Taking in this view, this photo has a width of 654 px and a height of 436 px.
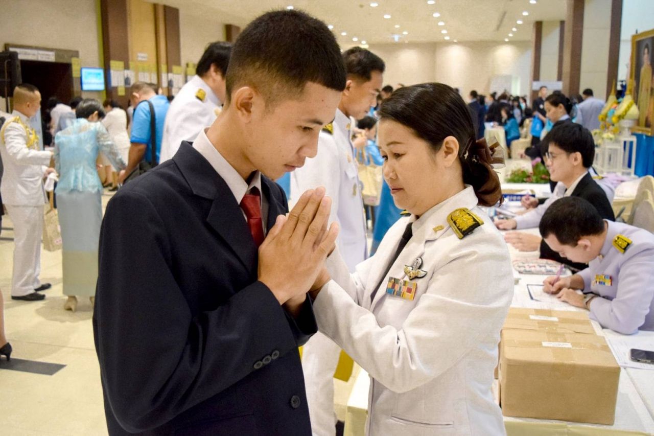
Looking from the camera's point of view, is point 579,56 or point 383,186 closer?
point 383,186

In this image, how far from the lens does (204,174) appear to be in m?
1.01

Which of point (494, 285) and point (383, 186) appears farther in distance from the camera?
point (383, 186)

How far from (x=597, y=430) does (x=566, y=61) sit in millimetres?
12209

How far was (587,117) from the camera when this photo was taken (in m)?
10.2

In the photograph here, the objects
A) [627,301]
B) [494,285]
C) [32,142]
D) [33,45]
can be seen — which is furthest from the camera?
[33,45]

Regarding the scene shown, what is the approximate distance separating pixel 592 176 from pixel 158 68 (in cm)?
1251

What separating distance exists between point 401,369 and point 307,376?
146 centimetres

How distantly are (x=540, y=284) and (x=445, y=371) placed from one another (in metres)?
1.80

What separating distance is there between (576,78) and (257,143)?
40.9 ft

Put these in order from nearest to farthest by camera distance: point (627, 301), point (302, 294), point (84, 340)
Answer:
point (302, 294) < point (627, 301) < point (84, 340)

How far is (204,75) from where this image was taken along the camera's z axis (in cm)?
341

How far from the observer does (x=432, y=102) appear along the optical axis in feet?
4.58

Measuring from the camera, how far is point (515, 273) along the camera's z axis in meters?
3.14

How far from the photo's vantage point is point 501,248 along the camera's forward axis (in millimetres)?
1300

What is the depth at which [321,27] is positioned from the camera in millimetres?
1094

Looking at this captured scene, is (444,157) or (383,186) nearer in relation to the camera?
(444,157)

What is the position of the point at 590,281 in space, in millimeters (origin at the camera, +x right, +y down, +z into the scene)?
(1226, 297, 2746)

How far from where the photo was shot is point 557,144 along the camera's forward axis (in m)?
3.43

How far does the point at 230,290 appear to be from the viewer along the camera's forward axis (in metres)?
0.98

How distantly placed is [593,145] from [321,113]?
2.86 metres

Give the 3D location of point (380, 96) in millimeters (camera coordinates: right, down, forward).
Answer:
(960, -2186, 10609)

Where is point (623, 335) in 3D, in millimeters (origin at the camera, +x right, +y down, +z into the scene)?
(1179, 467, 2346)
